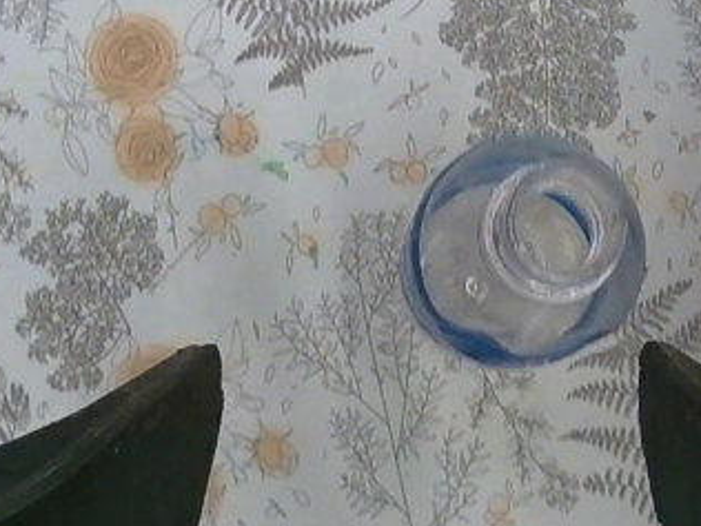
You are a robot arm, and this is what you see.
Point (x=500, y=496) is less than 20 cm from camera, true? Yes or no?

no

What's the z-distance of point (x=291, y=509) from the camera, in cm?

Around 38 cm.

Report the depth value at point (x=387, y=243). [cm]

Point (x=387, y=243) sits about 38 cm away.

